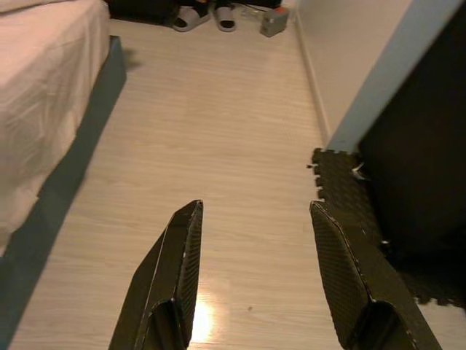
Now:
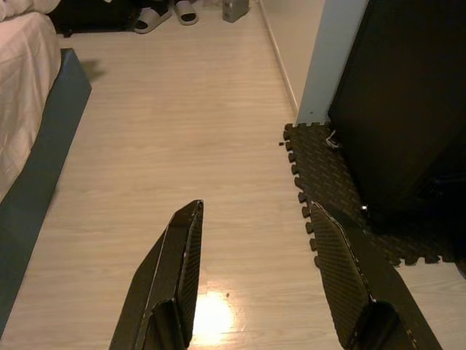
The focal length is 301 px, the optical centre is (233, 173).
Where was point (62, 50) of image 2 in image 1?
[111, 37]
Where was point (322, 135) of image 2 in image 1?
[349, 164]
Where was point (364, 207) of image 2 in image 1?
[385, 242]
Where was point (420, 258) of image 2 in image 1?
[433, 299]
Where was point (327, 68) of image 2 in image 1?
[370, 104]
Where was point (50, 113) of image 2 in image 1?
[92, 98]
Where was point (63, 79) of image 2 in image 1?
[107, 66]
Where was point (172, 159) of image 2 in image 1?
[202, 163]
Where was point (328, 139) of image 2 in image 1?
[355, 170]
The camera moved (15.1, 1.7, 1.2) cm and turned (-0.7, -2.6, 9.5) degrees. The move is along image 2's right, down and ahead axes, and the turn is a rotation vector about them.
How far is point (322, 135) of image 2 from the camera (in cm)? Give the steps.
In image 1: (349, 164)
Lens distortion: small
Corrected for the turn = (349, 164) rotated by (0.7, 2.6, -9.5) degrees = (362, 140)
Parallax in x = 362 − 322 = 40 px
Pixels from centre = 362 − 233 = 129 px
Depth = (focal length × move right − pixels from centre × move ahead) ÷ parallax = (301 × 15.1 − 129 × 1.2) ÷ 40 = (4545.1 − 154.8) ÷ 40 = 4390.3 ÷ 40 = 109.8 cm
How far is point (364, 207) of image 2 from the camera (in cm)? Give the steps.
In image 1: (385, 242)
Lens distortion: small
Corrected for the turn = (385, 242) rotated by (0.7, 2.6, -9.5) degrees = (411, 212)
Parallax in x = 411 − 364 = 47 px
Pixels from centre = 411 − 233 = 178 px
Depth = (focal length × move right − pixels from centre × move ahead) ÷ parallax = (301 × 15.1 − 178 × 1.2) ÷ 47 = (4545.1 − 213.6) ÷ 47 = 4331.5 ÷ 47 = 92.2 cm
